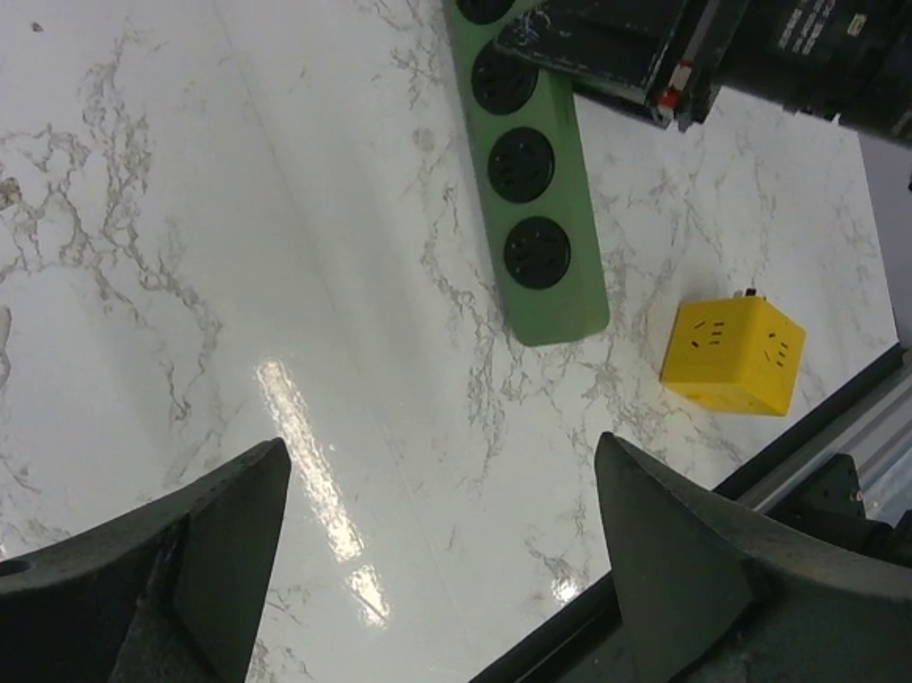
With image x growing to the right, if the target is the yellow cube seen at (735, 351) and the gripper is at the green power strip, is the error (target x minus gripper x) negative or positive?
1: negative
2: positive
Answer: 2
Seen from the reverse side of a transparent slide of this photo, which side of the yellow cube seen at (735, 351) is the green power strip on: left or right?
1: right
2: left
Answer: 1
